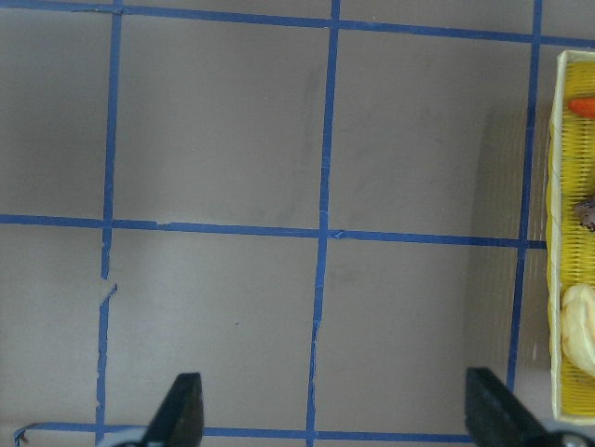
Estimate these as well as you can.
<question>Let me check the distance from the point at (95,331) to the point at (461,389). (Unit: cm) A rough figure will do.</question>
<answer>43 cm</answer>
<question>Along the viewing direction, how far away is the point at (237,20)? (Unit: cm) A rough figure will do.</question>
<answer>48 cm</answer>
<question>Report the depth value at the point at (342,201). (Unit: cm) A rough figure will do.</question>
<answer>49 cm</answer>
